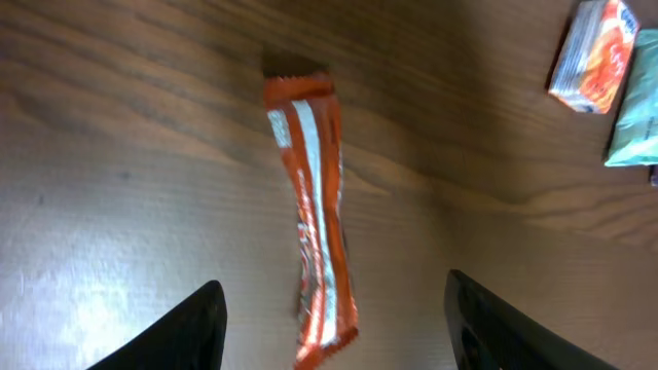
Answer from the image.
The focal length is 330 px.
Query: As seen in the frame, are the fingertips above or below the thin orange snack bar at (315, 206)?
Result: Below
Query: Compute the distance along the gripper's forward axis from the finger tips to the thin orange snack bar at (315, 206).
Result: 11cm
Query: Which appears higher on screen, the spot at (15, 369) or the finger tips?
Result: The finger tips
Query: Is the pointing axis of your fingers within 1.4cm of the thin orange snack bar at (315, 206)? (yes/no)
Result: No
